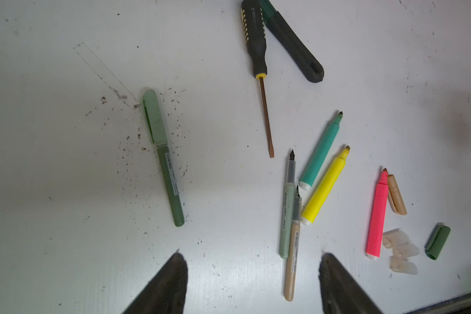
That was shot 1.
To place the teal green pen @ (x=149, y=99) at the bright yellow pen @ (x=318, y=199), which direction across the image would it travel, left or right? right
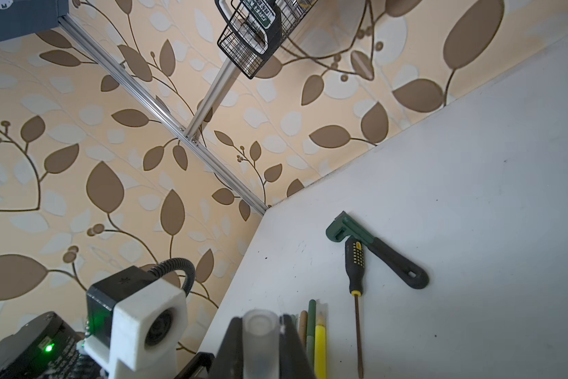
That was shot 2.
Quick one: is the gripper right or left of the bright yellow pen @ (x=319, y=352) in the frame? left
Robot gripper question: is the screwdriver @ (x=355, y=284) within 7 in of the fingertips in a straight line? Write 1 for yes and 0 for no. 0
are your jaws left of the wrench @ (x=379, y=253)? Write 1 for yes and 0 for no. 1
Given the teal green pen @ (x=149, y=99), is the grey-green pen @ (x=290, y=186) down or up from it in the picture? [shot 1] down
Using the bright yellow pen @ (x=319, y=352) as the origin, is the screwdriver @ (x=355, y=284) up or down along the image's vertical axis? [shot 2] up
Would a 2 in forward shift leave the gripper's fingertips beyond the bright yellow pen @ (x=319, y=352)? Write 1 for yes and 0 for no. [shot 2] 0
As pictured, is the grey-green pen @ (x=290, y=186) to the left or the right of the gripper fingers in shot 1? right
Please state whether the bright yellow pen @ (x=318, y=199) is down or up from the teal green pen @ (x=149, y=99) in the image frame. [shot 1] down
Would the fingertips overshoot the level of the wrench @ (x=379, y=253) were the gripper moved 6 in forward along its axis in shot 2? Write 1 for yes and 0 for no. 0
